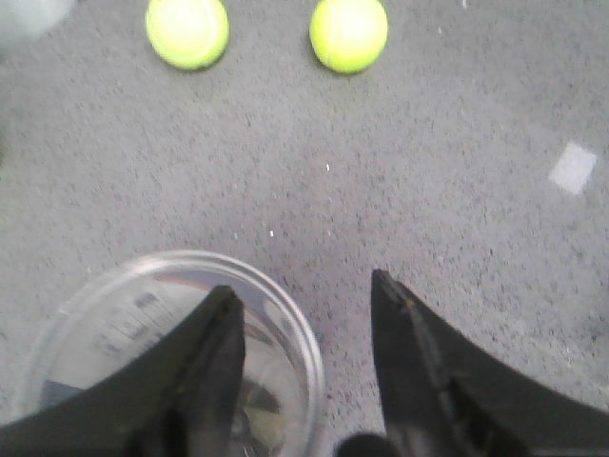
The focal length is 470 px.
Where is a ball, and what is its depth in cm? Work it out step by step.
Pixel: (186, 30)
Opposite edges: (147, 34), (228, 34)
Size in pixels = 228 - 147 = 81 px
True size ≈ 6.6 cm
Depth = focal length · true size / size in pixels = 470 · 6.6 / 81 = 38.3 cm
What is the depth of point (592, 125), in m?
0.41
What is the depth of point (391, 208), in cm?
37.5
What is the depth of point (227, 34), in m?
0.41
